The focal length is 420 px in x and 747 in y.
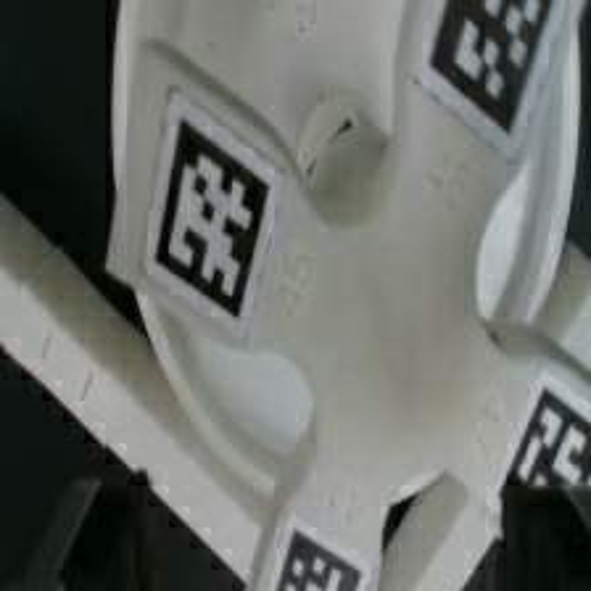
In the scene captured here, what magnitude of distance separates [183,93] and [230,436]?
0.483 ft

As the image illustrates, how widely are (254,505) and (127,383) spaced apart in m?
0.071

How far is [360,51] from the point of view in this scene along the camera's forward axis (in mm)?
186

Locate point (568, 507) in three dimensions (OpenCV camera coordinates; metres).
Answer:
(0.046, 0.021, 0.071)

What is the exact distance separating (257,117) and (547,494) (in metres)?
0.070

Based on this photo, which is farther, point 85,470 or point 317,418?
point 85,470

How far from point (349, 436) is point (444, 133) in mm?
44

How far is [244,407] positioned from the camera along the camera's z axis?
0.220 metres

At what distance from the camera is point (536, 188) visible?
7.72 inches

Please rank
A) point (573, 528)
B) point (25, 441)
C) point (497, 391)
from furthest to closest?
point (25, 441), point (497, 391), point (573, 528)

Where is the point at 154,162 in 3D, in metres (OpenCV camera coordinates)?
(-0.030, -0.015, 0.087)

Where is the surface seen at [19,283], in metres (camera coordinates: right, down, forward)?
(-0.124, -0.002, 0.186)

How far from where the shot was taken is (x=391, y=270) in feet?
0.302

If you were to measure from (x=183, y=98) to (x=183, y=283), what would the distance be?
2.3 centimetres

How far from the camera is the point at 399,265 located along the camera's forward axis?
92 millimetres

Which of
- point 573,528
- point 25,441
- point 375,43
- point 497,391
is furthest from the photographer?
point 25,441

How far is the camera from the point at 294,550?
108 millimetres

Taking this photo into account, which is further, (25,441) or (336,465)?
(25,441)

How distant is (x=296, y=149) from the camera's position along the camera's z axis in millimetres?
194

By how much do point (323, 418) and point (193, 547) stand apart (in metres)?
0.177

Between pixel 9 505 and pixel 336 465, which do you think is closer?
pixel 336 465

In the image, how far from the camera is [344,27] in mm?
184

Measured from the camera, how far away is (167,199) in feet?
0.291
